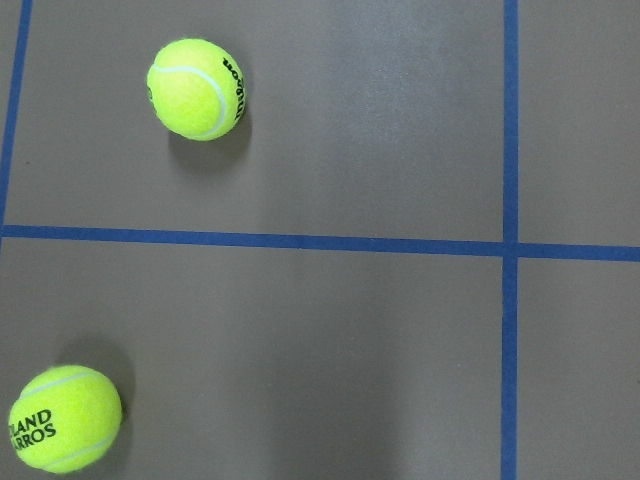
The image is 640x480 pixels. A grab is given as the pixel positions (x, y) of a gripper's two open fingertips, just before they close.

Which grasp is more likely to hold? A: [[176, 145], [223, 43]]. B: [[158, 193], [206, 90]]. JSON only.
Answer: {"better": "A", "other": "finger_hits_object"}

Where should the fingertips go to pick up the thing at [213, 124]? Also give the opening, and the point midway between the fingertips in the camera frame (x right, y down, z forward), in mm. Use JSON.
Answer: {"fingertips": [[157, 137], [246, 52]], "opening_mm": 88, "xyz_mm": [-85, -103, 330]}

